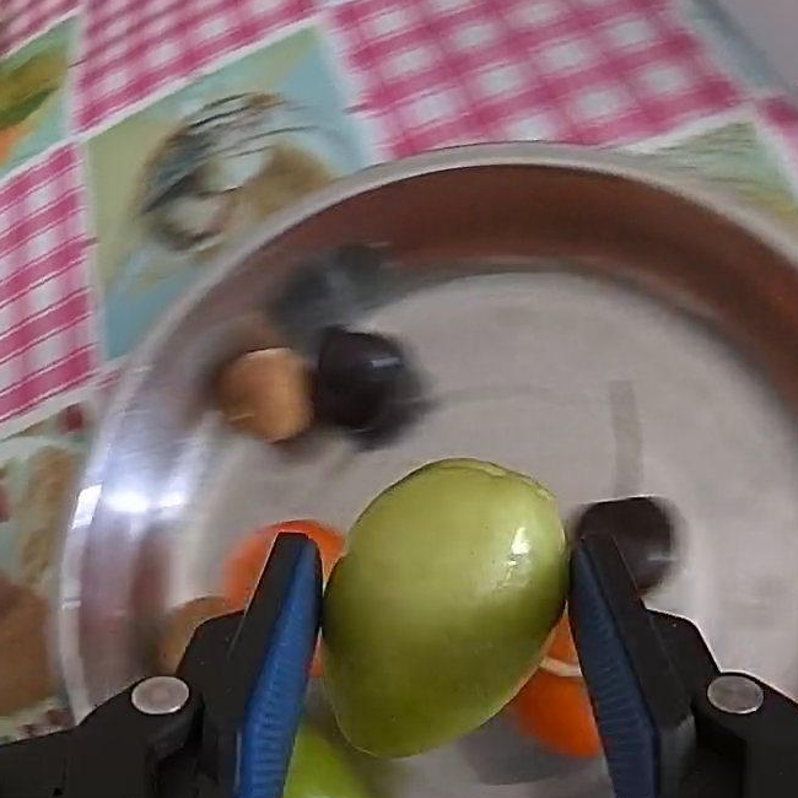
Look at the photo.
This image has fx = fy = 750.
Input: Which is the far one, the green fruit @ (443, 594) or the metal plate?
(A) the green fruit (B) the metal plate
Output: (B)
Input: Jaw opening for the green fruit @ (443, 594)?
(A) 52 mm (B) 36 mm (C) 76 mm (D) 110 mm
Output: (B)
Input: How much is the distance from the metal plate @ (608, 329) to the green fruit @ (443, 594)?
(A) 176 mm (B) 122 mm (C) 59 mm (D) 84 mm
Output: (B)
